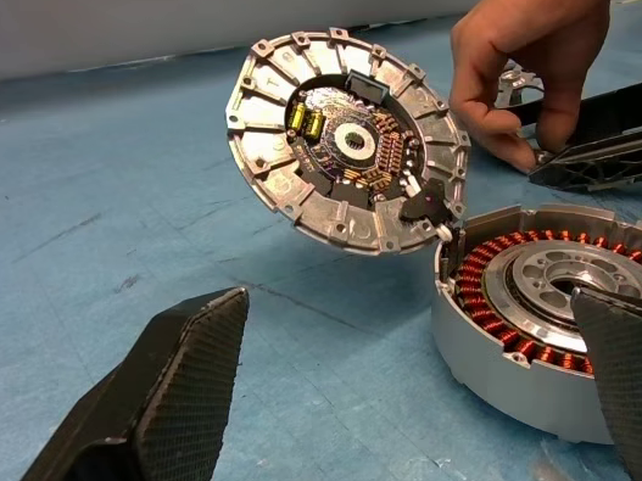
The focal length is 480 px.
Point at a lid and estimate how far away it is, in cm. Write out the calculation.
Position in the image: (347, 145)
Opposite edges: (234, 89), (461, 195)
Span in the image = √((461 − 234)² + (195 − 89)²) = 251 px
True span ≈ 8.7 cm
Distance from the camera = focal length × true span ÷ span in the image = 480 × 8.7 ÷ 251 = 16.6 cm
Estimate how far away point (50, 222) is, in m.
0.229
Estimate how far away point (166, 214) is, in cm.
23.6
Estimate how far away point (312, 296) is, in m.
0.189
